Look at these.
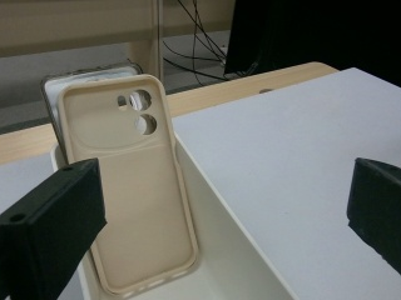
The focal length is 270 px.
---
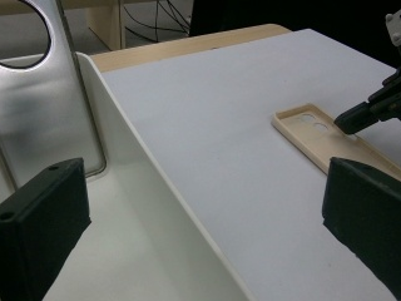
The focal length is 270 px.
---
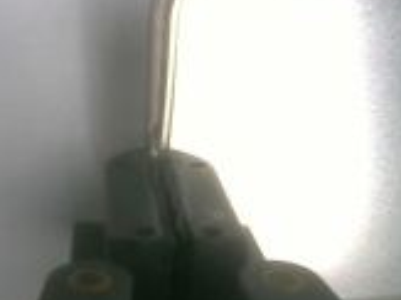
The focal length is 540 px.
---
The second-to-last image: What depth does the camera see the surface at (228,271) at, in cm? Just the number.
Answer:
12.0
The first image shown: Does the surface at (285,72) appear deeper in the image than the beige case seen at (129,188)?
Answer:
Yep.
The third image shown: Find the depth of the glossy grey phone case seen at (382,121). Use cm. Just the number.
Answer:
12.3
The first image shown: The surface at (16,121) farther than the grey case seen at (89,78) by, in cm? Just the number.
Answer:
129.5
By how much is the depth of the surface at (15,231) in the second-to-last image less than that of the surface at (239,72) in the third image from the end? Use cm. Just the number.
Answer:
160.4
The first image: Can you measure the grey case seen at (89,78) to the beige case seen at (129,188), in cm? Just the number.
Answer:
9.4
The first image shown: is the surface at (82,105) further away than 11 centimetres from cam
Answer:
Yep.
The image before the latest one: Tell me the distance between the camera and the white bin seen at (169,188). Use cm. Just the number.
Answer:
14.7
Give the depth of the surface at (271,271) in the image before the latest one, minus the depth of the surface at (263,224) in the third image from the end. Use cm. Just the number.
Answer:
-6.5
